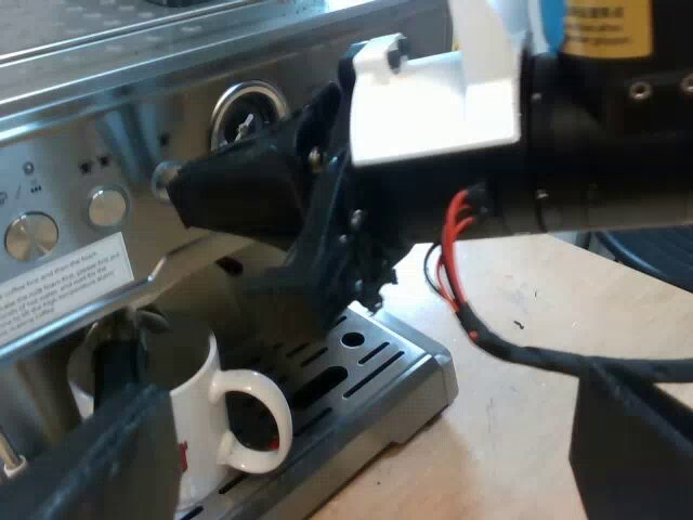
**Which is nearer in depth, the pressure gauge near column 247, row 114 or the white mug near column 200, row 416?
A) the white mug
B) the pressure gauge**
B

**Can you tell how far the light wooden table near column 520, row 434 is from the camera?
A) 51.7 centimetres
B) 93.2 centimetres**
A

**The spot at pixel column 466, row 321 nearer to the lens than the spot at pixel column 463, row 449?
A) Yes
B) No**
A

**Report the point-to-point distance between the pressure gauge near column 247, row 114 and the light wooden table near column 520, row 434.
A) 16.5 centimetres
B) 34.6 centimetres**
B

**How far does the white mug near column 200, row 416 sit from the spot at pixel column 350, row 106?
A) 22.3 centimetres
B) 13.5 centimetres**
A

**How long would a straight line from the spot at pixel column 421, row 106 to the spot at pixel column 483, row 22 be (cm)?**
2.9 centimetres

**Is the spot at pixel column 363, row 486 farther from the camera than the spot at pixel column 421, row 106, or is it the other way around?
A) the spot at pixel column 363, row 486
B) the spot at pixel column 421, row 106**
A

